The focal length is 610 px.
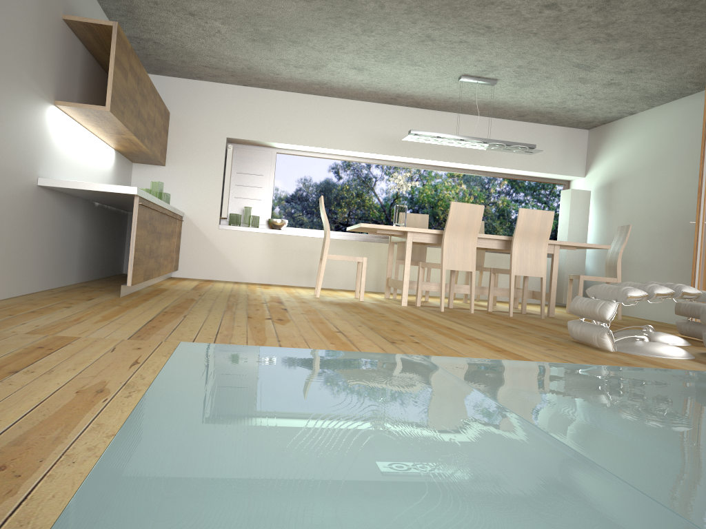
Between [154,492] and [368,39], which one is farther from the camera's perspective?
[368,39]

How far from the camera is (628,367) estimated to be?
3059 millimetres

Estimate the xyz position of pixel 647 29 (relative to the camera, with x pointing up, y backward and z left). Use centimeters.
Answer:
(174, -490, -236)

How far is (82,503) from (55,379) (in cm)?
93

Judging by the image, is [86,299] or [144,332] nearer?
[144,332]

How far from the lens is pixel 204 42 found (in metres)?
6.11

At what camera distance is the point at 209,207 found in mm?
7577

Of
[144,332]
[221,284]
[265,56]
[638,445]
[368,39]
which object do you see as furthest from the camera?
[221,284]

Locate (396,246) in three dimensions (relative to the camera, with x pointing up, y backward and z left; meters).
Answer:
(-0.01, -7.99, -0.57)

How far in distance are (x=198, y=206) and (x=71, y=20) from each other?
3345 millimetres

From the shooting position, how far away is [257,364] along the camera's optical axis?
2325 millimetres

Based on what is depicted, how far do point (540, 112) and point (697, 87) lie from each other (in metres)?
1.89

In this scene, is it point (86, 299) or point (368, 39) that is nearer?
point (86, 299)

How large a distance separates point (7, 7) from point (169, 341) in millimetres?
2238

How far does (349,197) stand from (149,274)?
358 centimetres

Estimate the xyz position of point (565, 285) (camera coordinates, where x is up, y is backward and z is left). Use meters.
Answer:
(-0.51, -7.93, -2.75)

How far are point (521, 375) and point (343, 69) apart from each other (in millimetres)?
4806

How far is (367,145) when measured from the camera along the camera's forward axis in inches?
312

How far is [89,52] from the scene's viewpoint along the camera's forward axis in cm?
515

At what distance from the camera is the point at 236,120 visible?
7.64 meters

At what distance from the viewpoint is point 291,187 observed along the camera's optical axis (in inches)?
322

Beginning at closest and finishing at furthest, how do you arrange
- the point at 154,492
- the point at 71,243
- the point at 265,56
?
the point at 154,492
the point at 71,243
the point at 265,56

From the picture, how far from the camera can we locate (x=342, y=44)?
584 centimetres
